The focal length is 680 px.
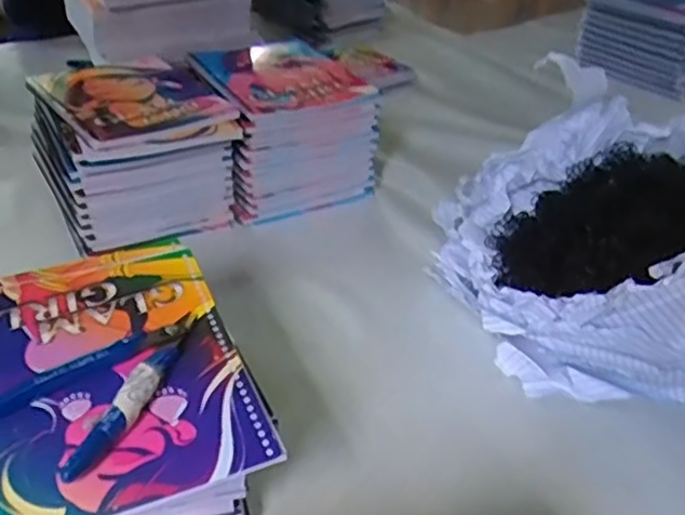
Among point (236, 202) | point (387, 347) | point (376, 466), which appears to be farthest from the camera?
point (236, 202)

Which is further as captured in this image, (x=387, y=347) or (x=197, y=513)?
(x=387, y=347)

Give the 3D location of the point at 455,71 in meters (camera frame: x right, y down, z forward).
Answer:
(0.183, -0.300, 1.105)

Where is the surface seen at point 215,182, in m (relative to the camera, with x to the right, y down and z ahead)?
(-0.130, -0.077, 0.701)

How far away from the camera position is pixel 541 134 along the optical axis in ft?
2.216

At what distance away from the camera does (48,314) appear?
0.424 m

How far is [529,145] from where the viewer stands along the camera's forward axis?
0.673m

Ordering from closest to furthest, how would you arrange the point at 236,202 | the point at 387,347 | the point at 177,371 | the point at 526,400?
the point at 177,371, the point at 526,400, the point at 387,347, the point at 236,202

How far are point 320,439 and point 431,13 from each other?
1329mm

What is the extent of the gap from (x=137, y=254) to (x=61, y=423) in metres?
0.157

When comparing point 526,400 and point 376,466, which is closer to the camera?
point 376,466

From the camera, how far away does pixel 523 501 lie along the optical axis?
1.471 feet

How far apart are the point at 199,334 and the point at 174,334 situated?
0.016 metres

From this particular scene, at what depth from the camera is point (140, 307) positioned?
0.435 m

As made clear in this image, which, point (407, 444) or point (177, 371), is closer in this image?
point (177, 371)

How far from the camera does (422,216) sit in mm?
734

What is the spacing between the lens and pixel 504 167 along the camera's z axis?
2.080ft

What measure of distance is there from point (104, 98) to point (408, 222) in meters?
0.337

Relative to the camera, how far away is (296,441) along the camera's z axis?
19.36 inches

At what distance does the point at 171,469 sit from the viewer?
33.4cm

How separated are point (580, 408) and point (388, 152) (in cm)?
45.1

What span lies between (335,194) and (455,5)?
100.0 centimetres

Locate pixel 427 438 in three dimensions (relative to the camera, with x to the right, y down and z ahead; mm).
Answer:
(61, 130, 490)
